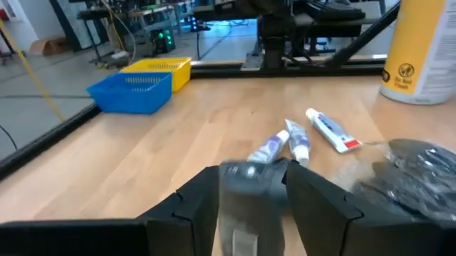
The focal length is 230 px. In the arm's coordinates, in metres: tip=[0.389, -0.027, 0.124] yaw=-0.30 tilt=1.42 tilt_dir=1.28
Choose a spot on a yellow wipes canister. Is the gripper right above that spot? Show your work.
Yellow wipes canister: at (418, 77)
Spot straight below the gripper: (254, 250)
Gap right in the image ≈ 0.296 m
Gap up in the image ≈ 0.286 m
Image right, in the arm's axes = (cos(yaw), sin(yaw)) = (cos(-0.30), sin(-0.30)) = (0.955, -0.296)
Image up, in the arm's axes = (-sin(yaw), cos(yaw)) = (0.296, 0.955)
Move = gap right × image right + gap up × image up = 0.296 × (0.955, -0.296) + 0.286 × (0.296, 0.955) = (0.367, 0.186) m
New position = tip + move = (0.389, -0.027) + (0.367, 0.186) = (0.756, 0.159) m
Length of the move = √(0.367² + 0.186²) = 0.411 m
Lined up (within 0.02 m)? 0.411 ≥ 0.02, so no
